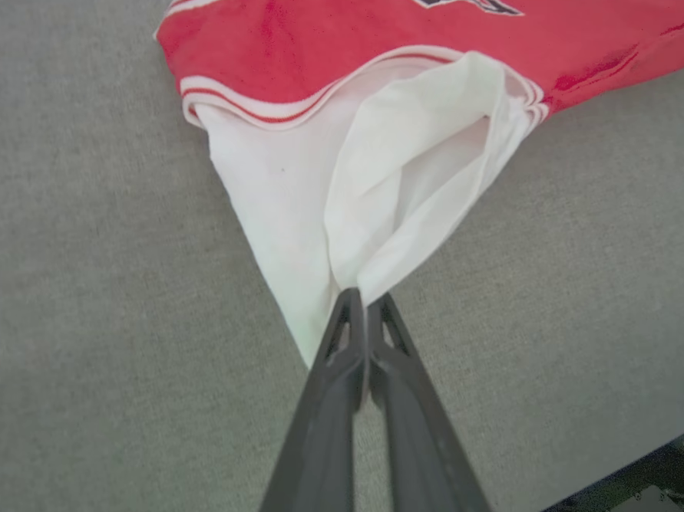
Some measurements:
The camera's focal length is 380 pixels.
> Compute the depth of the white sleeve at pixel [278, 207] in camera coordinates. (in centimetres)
around 16.2cm
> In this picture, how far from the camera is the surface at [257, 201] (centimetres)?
around 16.4cm
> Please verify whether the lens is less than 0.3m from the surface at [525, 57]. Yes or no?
yes
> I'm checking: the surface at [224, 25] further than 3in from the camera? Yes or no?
yes
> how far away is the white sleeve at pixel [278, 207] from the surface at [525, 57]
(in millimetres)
around 175mm
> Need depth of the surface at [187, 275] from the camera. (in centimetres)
around 19.6cm
